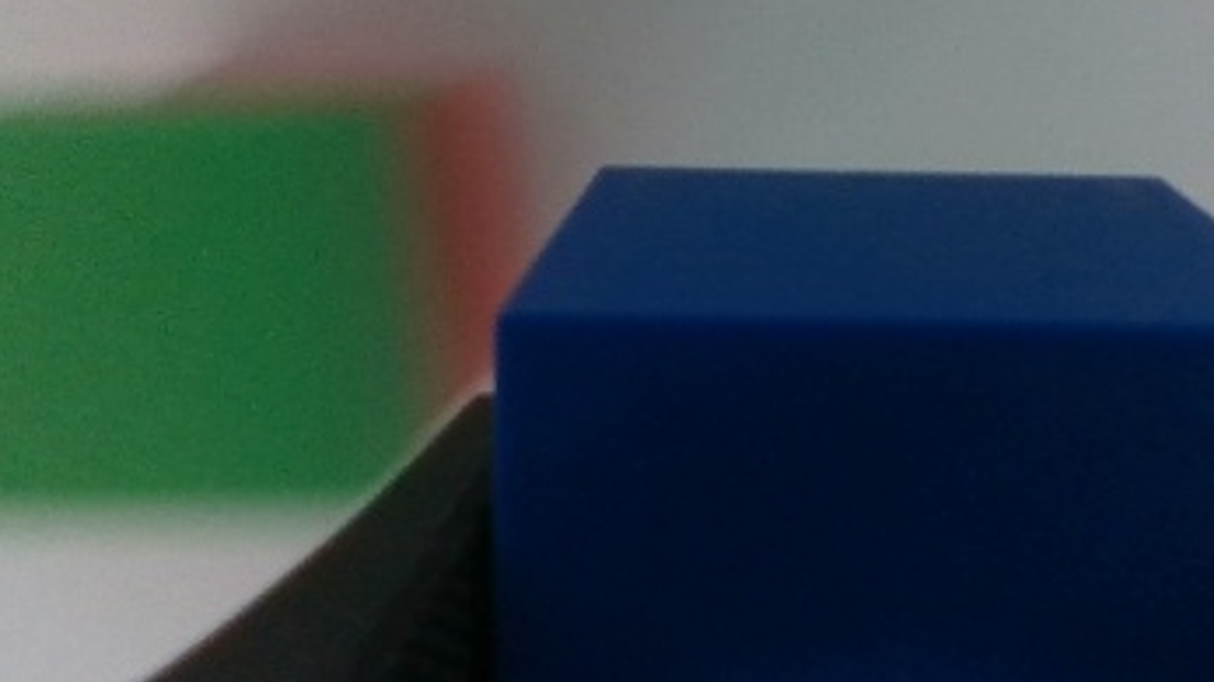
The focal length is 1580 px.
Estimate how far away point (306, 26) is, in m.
0.275
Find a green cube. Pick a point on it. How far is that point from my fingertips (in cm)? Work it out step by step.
Where the fingertips would meet: at (890, 533), depth ≈ 11.9 cm
Green cube: at (166, 250), depth ≈ 17.8 cm
Forward = object depth − fingertip depth = 17.8 − 11.9 = 5.9 cm
Right of the fingertips ≈ -7.8 cm
Down from the fingertips ≈ -1.6 cm
Distance = √(forward² + right² + down²) = √(5.9² + (-7.8)² + (-1.6)²) = 9.9 cm
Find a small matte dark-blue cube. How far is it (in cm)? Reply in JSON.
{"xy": [928, 417], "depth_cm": 11.0}
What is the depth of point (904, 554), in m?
0.110
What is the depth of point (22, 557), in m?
0.285
